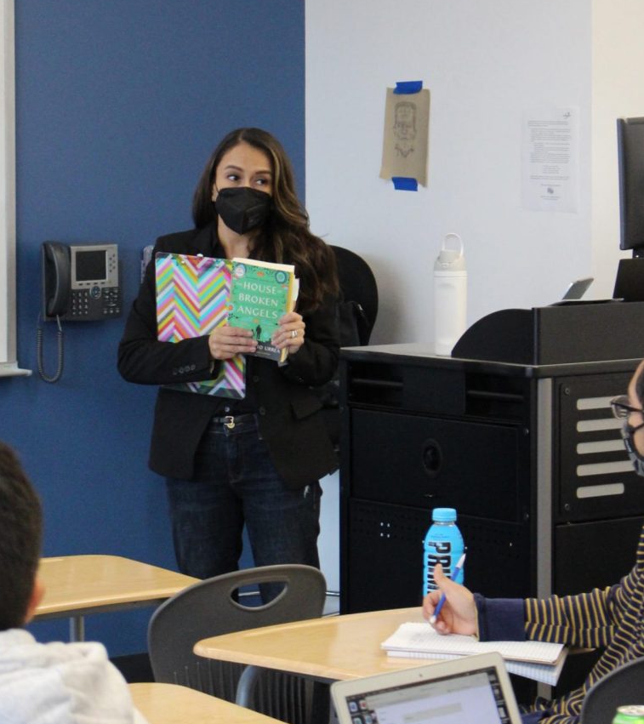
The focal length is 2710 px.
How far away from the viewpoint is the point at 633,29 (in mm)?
7955

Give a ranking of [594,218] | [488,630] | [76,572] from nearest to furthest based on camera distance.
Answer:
[488,630], [76,572], [594,218]

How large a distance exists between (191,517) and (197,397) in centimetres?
33

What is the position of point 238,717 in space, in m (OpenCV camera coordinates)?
(-0.14, 0.58, 4.40)

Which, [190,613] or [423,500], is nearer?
[190,613]

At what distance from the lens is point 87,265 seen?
345 inches

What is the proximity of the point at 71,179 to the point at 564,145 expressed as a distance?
1783 millimetres

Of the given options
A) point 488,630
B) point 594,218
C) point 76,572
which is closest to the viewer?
point 488,630

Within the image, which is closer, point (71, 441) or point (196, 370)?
point (196, 370)

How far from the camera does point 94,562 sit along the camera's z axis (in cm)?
657

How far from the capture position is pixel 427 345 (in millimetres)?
7273

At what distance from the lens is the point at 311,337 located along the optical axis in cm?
744

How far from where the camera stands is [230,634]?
17.0ft

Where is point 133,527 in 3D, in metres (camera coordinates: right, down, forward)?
(-0.64, 0.57, 9.22)

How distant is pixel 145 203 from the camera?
9131mm

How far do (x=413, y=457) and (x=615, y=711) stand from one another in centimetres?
240

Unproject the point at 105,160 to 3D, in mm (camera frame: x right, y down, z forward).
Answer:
(-720, -669, 8981)

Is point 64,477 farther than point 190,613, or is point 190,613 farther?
point 64,477

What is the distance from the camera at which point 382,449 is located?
6830 mm

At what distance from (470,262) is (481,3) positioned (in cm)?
81

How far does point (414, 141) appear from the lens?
29.1 ft

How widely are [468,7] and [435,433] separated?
2.29 m

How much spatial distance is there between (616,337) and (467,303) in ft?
7.01
